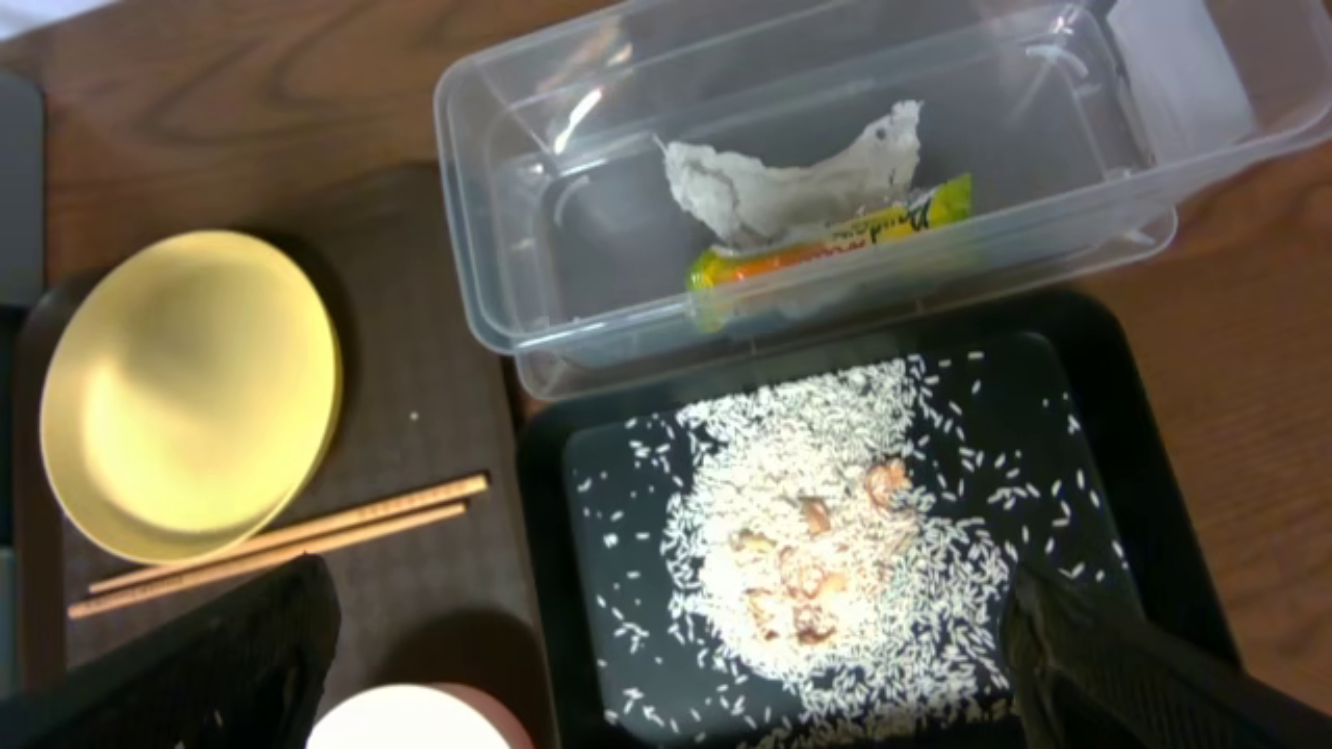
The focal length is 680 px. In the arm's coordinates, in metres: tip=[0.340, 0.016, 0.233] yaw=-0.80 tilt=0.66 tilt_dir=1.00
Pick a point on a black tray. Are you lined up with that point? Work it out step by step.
Black tray: pixel (1056, 325)
Spot straight below the gripper: (746, 547)
Offset right in the image ≈ 0.144 m
Offset up in the image ≈ 0.100 m
Image right, in the arm's axes = (cos(yaw), sin(yaw)) = (cos(-0.80), sin(-0.80)) = (0.697, -0.717)
Image up, in the arm's axes = (-sin(yaw), cos(yaw)) = (0.717, 0.697)
Move = offset right · image right + offset up · image up = 0.144 · (0.697, -0.717) + 0.100 · (0.717, 0.697) = (0.172, -0.034) m
Target = tip + move = (0.340, 0.016) + (0.172, -0.034) = (0.512, -0.018) m
Distance to move = √(0.172² + (-0.034)²) = 0.175 m
Lined up (within 0.02 m)? 0.175 ≥ 0.02, so no
